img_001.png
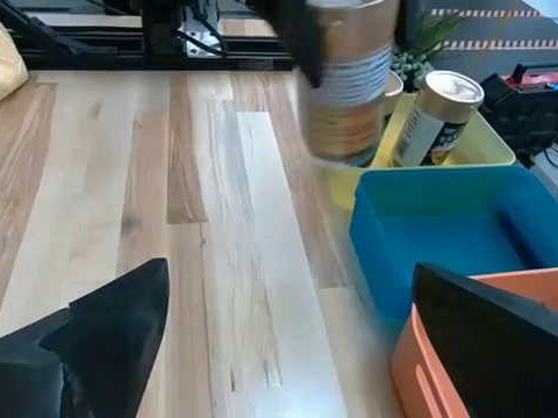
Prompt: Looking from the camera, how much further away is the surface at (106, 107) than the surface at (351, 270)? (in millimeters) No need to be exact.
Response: About 112 mm.

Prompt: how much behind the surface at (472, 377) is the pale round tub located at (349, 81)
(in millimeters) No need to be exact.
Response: About 133 mm.

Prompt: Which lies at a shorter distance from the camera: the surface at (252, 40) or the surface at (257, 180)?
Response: The surface at (257, 180).

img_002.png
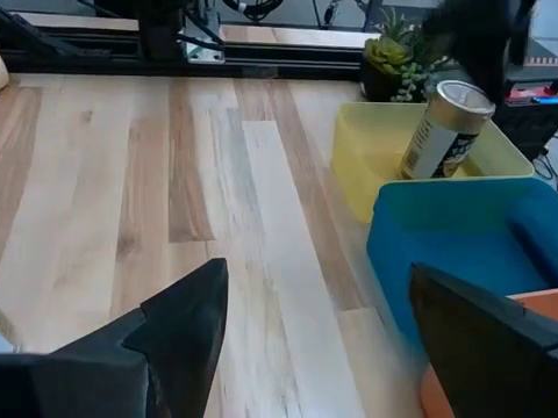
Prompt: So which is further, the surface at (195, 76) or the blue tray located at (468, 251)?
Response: The surface at (195, 76).

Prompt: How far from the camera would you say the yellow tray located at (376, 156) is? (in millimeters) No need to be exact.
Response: About 458 mm.

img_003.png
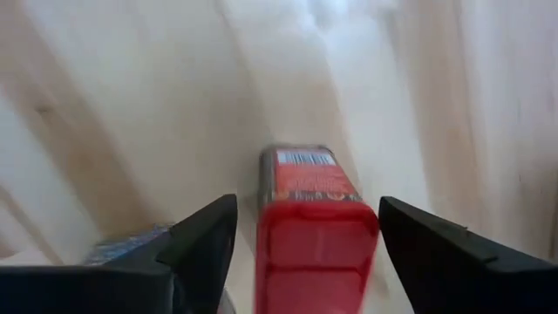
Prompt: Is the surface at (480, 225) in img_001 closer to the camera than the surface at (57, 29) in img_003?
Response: No.

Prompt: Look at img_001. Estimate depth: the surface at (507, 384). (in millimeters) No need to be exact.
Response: About 75 mm.

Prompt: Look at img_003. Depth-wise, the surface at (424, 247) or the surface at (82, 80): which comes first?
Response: The surface at (424, 247).

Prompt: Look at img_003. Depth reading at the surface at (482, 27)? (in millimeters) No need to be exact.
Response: About 163 mm.

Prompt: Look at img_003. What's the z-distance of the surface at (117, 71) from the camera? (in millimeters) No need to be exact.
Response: About 159 mm.

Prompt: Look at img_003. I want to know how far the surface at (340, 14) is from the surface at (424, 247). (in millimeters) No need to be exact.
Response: About 130 mm.

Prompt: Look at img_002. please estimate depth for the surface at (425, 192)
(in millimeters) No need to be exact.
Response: About 350 mm.

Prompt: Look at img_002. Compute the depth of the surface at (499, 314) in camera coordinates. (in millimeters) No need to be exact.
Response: About 71 mm.

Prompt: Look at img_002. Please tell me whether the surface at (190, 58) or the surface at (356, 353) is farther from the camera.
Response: The surface at (190, 58).

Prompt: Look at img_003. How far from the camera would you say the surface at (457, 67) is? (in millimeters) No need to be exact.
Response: About 170 mm.

